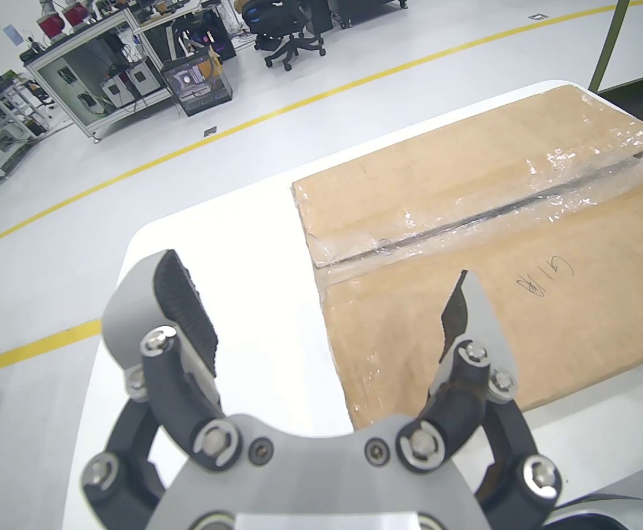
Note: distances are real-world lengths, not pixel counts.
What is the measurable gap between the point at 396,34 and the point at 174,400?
328.2 cm

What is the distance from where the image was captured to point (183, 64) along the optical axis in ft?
7.302

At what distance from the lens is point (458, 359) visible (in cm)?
8.1

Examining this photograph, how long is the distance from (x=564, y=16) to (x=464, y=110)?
2846mm

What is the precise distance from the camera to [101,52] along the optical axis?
8.348 feet

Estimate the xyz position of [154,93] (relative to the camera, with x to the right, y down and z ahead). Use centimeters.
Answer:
(-166.8, -171.7, 259.9)

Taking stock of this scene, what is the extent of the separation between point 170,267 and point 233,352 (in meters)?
0.309

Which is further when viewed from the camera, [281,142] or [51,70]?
[51,70]

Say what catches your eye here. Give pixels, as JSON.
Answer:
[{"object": "box", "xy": [422, 184]}]

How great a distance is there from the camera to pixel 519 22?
204.7 cm

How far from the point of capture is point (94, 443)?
0.351 m

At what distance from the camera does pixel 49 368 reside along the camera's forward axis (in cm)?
124.7

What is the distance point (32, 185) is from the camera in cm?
263.6

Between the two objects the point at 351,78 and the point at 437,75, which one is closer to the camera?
the point at 437,75

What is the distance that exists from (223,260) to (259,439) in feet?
1.480

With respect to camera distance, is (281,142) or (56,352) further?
(281,142)

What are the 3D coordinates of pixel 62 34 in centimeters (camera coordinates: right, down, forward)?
(-249.3, -220.9, 228.9)

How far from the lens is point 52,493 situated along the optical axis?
918 millimetres
